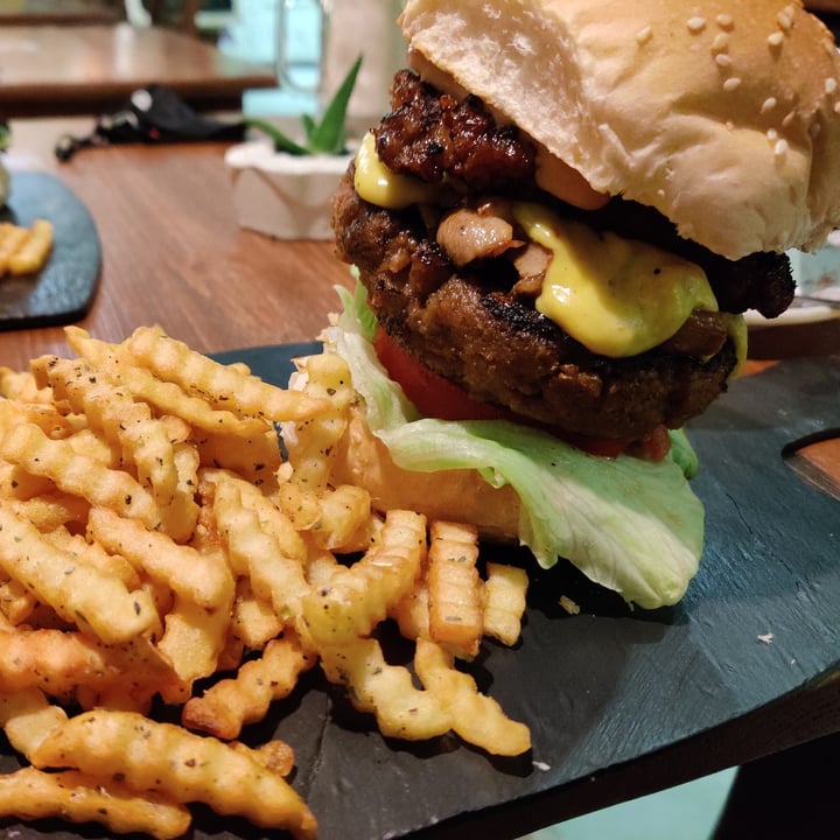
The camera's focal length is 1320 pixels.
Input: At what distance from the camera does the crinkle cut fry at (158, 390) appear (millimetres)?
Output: 294 mm
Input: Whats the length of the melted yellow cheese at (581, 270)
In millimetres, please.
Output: 95 mm
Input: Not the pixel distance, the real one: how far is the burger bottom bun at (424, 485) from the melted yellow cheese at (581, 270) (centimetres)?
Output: 6.5 cm
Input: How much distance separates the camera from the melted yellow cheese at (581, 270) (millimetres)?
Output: 292 mm
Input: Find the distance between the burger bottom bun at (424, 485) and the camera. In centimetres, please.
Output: 31.7 cm
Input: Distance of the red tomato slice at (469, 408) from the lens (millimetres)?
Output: 322 mm
